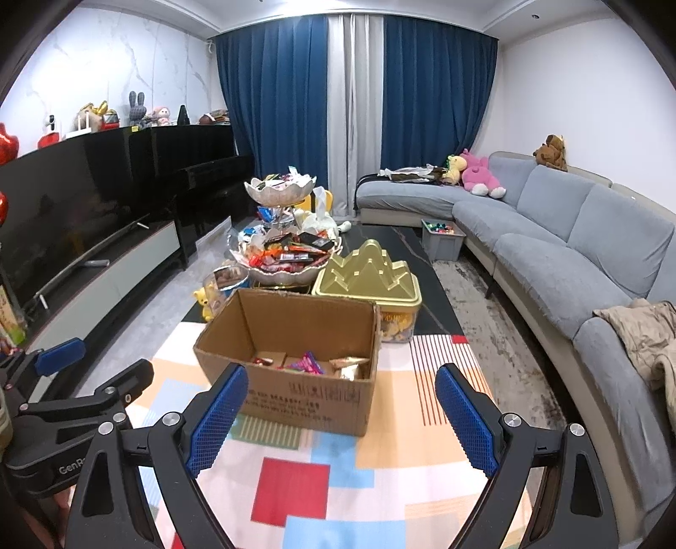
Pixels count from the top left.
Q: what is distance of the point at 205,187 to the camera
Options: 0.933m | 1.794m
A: 1.794m
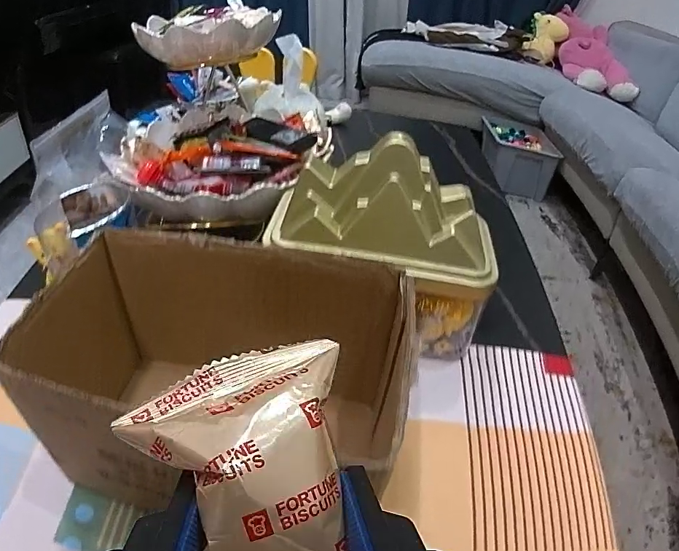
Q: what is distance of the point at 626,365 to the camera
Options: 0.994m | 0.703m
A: 0.994m
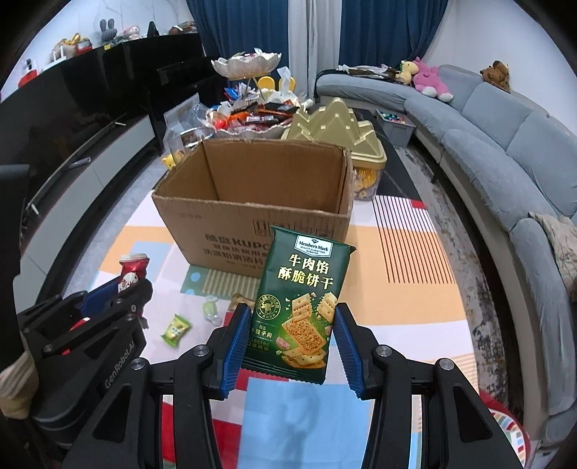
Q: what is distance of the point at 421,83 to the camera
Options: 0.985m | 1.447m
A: 1.447m
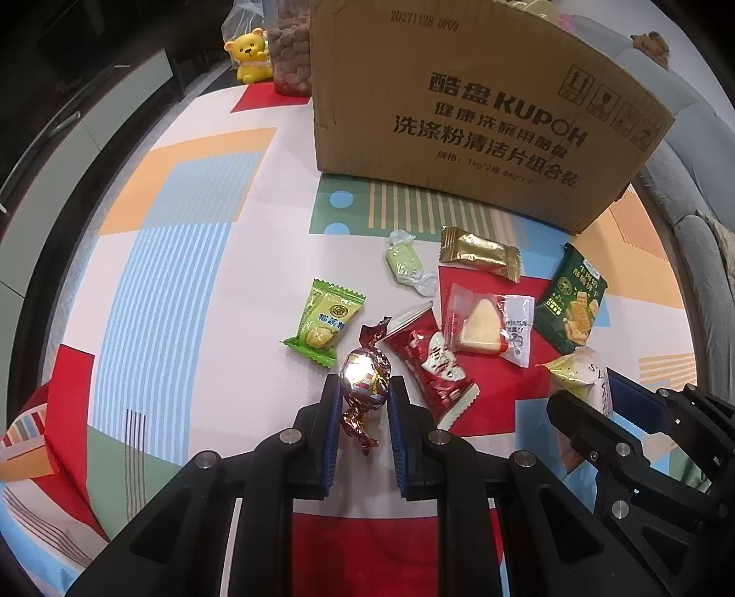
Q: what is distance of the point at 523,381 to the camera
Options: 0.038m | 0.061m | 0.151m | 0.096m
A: 0.151m
